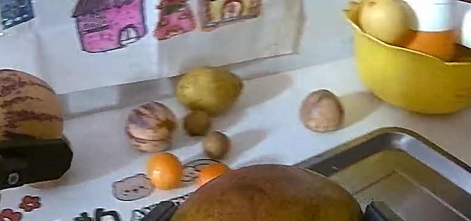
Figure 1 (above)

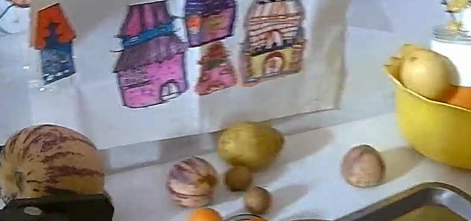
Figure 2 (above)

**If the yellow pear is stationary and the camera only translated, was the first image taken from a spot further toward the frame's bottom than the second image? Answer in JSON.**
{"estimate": "yes"}

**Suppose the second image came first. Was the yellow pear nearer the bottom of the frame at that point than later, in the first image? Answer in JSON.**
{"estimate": "yes"}

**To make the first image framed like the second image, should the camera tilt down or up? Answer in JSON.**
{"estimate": "up"}

